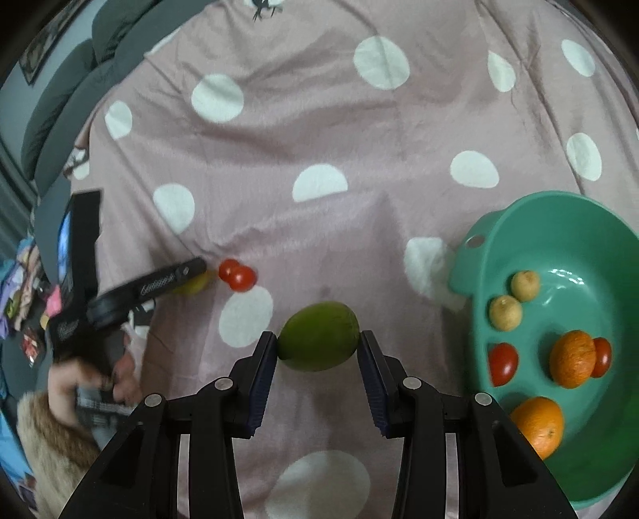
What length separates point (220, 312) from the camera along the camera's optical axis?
0.851ft

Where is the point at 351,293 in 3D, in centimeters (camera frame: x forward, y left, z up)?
(21.4, -2.9, -1.7)

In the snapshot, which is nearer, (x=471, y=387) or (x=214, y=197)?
(x=471, y=387)

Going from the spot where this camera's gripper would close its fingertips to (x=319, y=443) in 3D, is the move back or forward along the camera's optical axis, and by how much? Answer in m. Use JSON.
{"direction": "forward", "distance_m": 0.019}

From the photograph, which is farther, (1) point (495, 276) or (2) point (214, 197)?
(2) point (214, 197)

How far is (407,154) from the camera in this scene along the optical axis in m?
0.274

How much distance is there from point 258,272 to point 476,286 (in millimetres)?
224

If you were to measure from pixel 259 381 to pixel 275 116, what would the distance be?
27.7cm

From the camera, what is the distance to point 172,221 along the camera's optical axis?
280 millimetres

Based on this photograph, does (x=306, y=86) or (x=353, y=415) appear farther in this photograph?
(x=306, y=86)

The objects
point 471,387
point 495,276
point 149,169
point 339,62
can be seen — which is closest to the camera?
point 471,387

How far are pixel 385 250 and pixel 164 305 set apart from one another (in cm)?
25.3

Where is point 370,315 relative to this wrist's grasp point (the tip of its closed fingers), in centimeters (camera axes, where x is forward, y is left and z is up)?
(6.5, -4.0, 0.3)

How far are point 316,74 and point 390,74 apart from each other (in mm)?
88

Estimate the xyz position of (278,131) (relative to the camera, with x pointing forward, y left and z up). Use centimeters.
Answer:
(25.6, 4.8, 17.0)

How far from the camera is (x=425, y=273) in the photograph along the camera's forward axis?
0.544 ft

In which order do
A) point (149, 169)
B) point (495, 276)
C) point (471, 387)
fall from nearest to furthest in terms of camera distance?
point (471, 387) → point (495, 276) → point (149, 169)

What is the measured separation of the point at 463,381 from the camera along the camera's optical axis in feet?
0.379

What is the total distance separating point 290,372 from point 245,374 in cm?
11.6

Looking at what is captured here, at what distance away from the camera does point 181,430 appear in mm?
62

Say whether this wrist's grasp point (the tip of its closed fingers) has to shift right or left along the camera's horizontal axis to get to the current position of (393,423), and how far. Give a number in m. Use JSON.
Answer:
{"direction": "right", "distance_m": 0.022}

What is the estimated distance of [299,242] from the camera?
10.50 inches

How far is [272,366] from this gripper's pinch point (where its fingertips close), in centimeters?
3.4

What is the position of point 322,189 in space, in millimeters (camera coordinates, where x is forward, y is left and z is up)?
(291, -4, 103)

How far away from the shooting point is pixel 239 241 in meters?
0.280

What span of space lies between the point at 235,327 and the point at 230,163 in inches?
8.20

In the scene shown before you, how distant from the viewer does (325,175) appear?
0.293m
